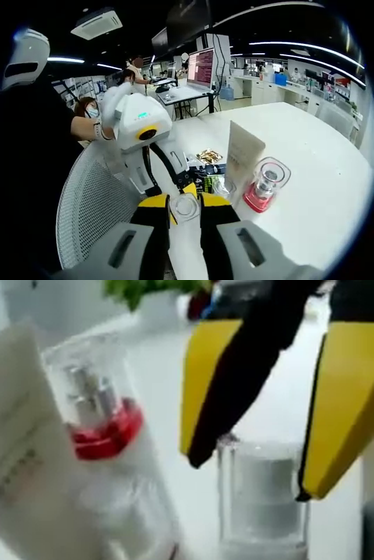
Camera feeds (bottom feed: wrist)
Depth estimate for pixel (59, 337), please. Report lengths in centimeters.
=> 274.8 cm
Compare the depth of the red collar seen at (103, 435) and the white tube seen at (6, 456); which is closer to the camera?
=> the white tube
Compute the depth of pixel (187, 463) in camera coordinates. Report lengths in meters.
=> 0.307 m
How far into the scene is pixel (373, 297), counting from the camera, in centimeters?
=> 6.6 cm
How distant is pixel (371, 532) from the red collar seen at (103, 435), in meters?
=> 0.209 m
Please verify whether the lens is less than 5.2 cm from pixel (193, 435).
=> no
